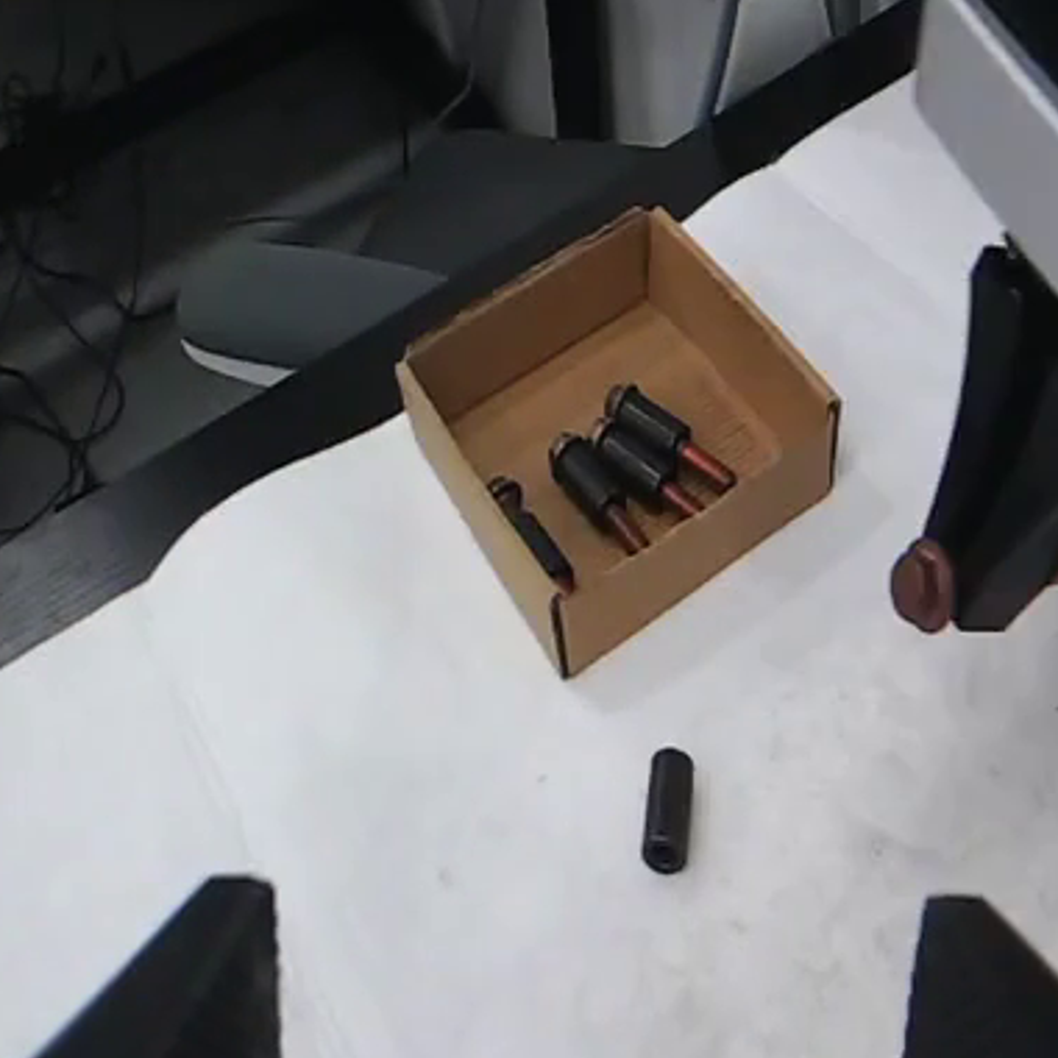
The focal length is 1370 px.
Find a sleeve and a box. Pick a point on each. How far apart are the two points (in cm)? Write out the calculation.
Sleeve: pixel (672, 808), depth ≈ 46.4 cm
Box: pixel (694, 569), depth ≈ 53.3 cm
Gap across the image ≈ 8.2 cm
Depth gap = 53.3 − 46.4 = 6.9 cm
Total distance = √(gap across the image² + depth gap²) = √(8.2² + 6.9²) = 10.7 cm
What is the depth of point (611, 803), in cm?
48.7
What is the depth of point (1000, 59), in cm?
25.3
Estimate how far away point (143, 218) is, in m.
1.908
